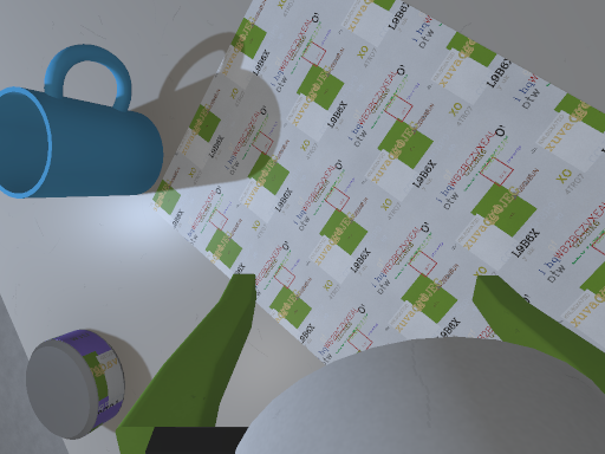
Q: How far are the gripper fingertips from the mug at (77, 137)? I need it in centimetres.
A: 20.5 centimetres
Q: is the sheet of paper at (389, 177) on the gripper's right side
Reply YES or NO.
A: YES
Q: Work out how much the end effector should move sideways and vertically to point at the can at (75, 383). I need it in centimetres.
A: 20.1 centimetres to the left / 17.1 centimetres down
Q: Horizontal and vertical move so the jaws point at the point at (307, 115)? I need it in centimetres.
A: 1.6 centimetres to the left / 3.4 centimetres up
Q: If you want to line up with the point at (164, 326), is it a left or a right move?
A: Left
Q: Relative to my fingertips, how far to the side is the point at (26, 328)? I need it in centimetres.
A: 28.9 centimetres to the left
